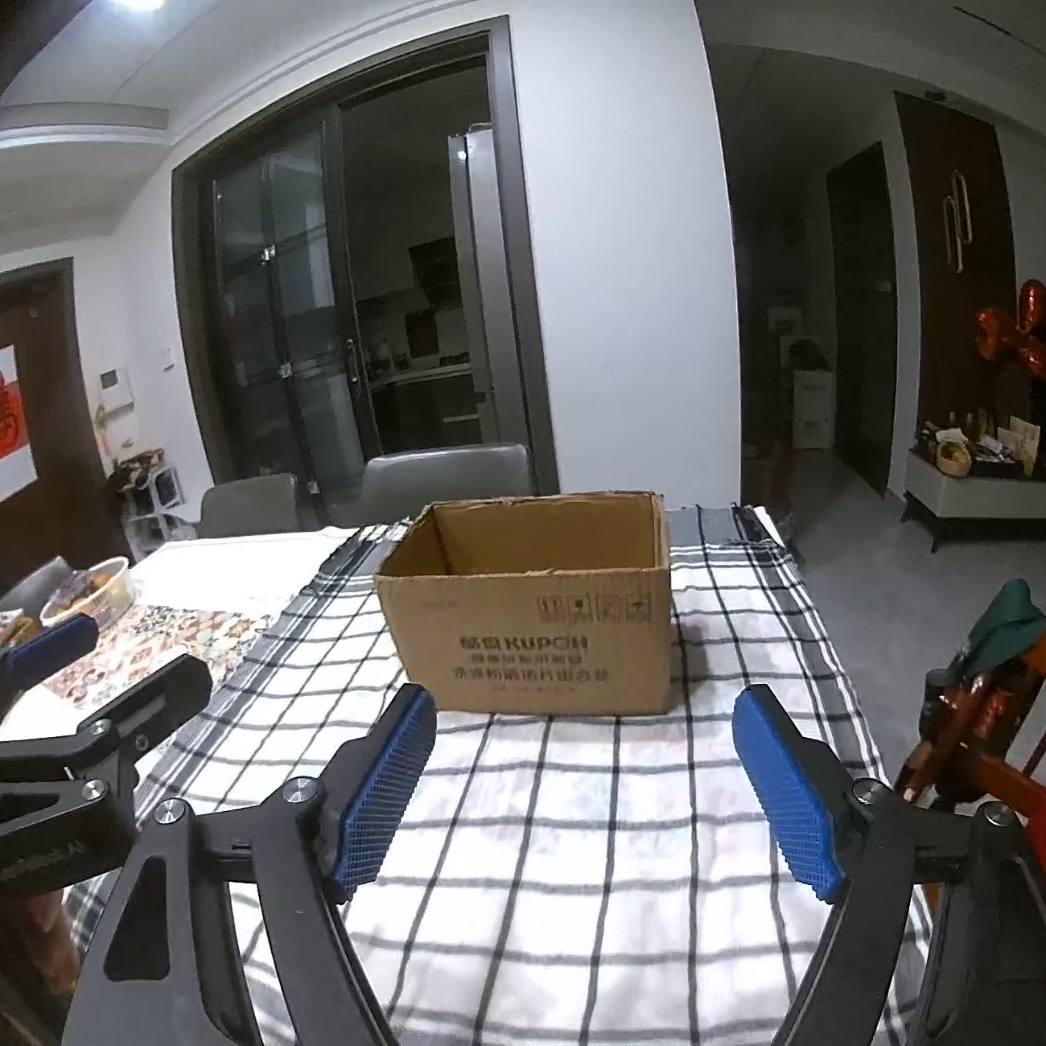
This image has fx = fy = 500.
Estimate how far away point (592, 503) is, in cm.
47.0
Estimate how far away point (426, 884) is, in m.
0.276
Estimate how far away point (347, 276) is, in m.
1.399
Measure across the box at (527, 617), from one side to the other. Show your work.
True span ≈ 20.6 cm
Edges: (520, 496), (533, 714)
Span in pixels = √((533 − 520)² + (714 − 496)²) = 218 px
